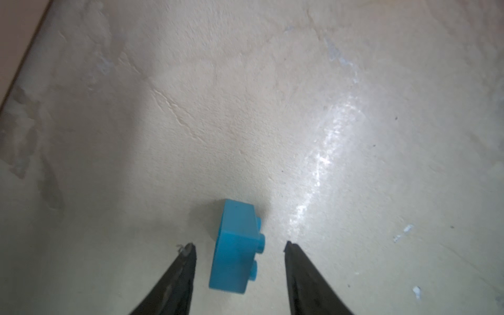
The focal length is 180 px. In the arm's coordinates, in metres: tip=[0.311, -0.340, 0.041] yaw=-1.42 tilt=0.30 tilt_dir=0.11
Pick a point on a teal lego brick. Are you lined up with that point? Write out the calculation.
Teal lego brick: at (234, 251)
Going straight down, the gripper lands at: (244, 252)
Offset right in the image ≈ -0.004 m
Offset up in the image ≈ 0.012 m
Image right, in the arm's axes = (cos(yaw), sin(yaw)) = (cos(-1.42), sin(-1.42)) = (0.150, -0.989)
Image up, in the arm's axes = (-sin(yaw), cos(yaw)) = (0.989, 0.150)
Move = offset right * image right + offset up * image up = -0.004 * (0.150, -0.989) + 0.012 * (0.989, 0.150) = (0.011, 0.006) m
New position = tip + move = (0.311, -0.340) + (0.011, 0.006) = (0.322, -0.334) m
Length of the move = sqrt(0.011^2 + 0.006^2) = 0.013 m
Lined up (within 0.02 m)? 0.013 < 0.02, so yes
